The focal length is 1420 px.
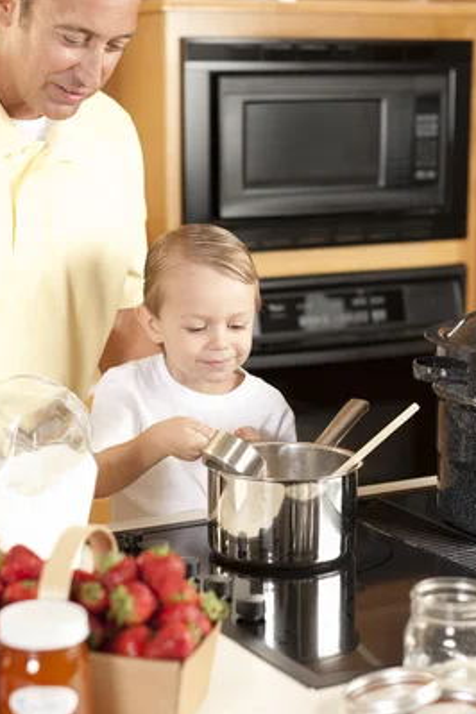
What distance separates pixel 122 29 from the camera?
1837mm

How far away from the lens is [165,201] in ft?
9.92

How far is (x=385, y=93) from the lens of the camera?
3.25 meters

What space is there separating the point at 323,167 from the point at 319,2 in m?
0.35

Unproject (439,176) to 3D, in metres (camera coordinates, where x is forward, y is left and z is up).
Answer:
(3.37, -0.47, 0.42)

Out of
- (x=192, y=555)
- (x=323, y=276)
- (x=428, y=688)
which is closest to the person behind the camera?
(x=428, y=688)

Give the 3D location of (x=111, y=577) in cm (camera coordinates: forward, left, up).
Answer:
(112, 10, -17)

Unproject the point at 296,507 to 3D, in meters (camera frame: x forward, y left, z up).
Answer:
(1.46, -0.06, -0.16)

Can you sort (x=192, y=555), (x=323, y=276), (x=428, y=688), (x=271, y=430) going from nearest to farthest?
(x=428, y=688) < (x=192, y=555) < (x=271, y=430) < (x=323, y=276)

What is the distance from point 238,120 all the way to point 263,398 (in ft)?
3.83

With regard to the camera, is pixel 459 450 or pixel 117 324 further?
pixel 117 324

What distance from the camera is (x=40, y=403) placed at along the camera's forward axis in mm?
1522

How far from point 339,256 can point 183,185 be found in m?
0.42

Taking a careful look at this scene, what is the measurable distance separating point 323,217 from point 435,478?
1.33 metres

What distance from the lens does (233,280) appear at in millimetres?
1968

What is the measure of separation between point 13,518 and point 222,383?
30.7 inches

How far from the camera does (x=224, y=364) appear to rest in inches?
78.1

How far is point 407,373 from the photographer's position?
335 centimetres

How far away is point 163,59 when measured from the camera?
2.97 metres

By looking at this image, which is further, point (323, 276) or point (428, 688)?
point (323, 276)

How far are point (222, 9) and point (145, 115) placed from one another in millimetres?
273

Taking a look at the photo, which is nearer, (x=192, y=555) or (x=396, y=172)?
(x=192, y=555)

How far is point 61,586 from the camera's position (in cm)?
109
